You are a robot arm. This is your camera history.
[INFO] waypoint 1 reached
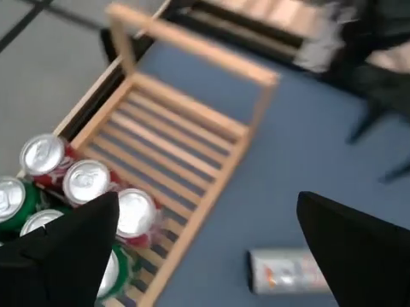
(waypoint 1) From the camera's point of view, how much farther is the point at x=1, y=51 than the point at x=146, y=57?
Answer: Estimated 39.5 inches.
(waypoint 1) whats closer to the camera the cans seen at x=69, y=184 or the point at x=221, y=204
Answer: The nearer one is the cans seen at x=69, y=184.
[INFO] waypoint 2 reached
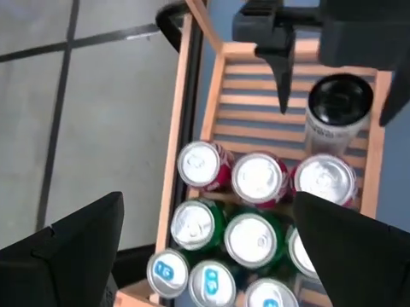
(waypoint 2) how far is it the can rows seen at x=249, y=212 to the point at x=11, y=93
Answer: Somewhere around 87.7 inches.
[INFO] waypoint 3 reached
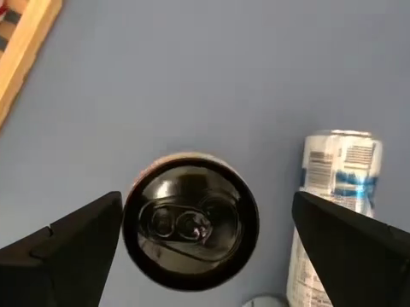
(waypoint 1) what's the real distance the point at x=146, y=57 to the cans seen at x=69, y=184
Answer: Roughly 13.4 inches in a straight line.
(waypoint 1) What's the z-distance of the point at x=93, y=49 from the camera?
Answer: Around 63.0 inches.
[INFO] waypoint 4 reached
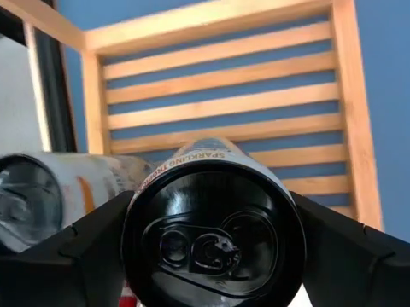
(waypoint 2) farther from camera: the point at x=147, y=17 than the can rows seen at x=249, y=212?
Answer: yes
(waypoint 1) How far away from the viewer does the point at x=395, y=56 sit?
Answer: About 23.0 inches.
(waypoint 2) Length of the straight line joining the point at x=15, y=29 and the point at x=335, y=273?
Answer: Estimated: 105.4 inches.
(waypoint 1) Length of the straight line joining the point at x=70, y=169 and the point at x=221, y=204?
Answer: About 9.1 inches, straight-line.
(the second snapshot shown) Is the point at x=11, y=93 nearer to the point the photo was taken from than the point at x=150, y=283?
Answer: no
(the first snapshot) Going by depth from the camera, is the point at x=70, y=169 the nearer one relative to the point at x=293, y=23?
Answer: yes
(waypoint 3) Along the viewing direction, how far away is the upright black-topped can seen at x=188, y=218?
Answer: The depth is 4.4 inches.
